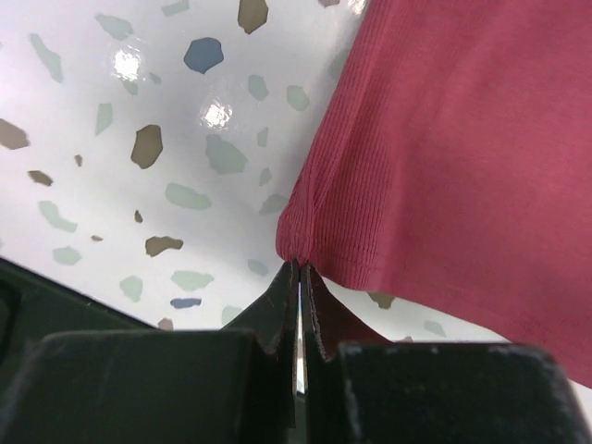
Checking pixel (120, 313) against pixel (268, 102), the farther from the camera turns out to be pixel (120, 313).
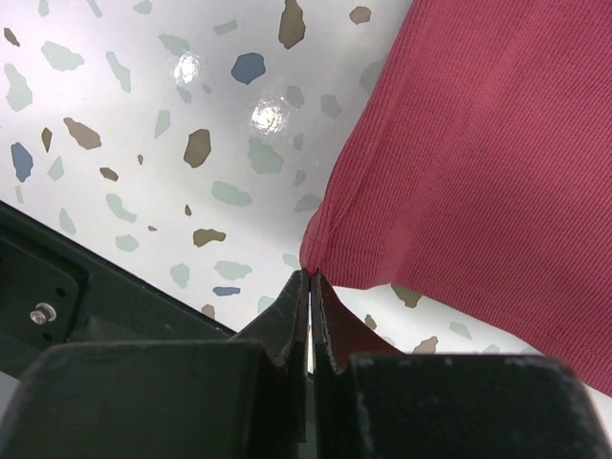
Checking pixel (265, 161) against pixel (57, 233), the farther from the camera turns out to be pixel (57, 233).
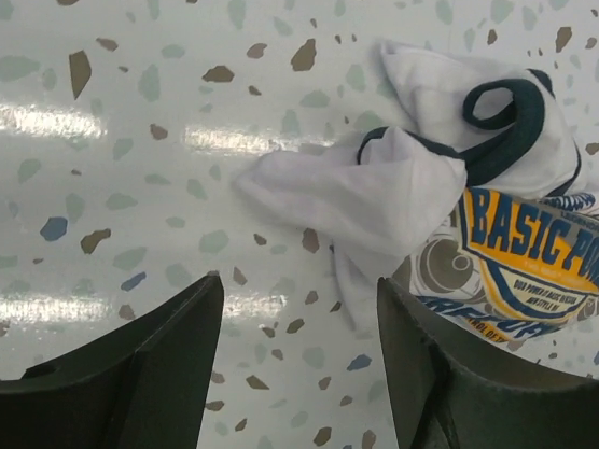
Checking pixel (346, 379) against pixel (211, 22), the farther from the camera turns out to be pixel (346, 379).
